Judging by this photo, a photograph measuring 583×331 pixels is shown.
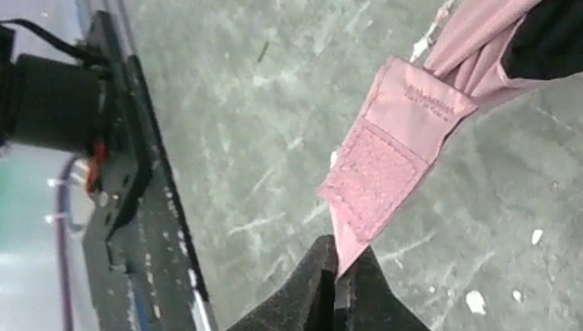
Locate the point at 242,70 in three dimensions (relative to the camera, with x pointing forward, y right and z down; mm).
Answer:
(336, -24, -49)

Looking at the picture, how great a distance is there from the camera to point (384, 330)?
3.47 inches

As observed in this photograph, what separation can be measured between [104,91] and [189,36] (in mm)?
93

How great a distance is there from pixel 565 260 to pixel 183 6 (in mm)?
317

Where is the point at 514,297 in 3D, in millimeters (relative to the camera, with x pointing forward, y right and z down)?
(176, 63, 37)

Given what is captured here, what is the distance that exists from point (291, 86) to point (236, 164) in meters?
0.06

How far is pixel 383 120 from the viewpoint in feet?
0.41

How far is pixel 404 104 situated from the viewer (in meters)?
0.12

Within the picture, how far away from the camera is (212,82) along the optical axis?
36.4 centimetres

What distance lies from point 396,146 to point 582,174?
70 millimetres

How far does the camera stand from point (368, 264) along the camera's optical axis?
4.75 inches

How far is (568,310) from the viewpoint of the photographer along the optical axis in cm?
16.1

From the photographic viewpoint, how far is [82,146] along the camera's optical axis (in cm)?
46.9

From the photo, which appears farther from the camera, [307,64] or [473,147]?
[307,64]

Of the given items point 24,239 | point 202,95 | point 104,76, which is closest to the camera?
point 202,95

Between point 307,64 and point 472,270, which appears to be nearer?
point 472,270

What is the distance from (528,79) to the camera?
0.380 ft

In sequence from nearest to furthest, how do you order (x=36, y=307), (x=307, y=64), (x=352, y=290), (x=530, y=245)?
(x=352, y=290), (x=530, y=245), (x=307, y=64), (x=36, y=307)

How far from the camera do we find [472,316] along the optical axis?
187mm

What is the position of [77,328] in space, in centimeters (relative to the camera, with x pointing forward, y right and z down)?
(47.9, -15.1, 11.7)

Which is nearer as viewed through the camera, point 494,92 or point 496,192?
point 494,92

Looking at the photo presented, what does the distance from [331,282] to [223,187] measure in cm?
22.6

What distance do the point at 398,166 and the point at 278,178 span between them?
6.79 inches
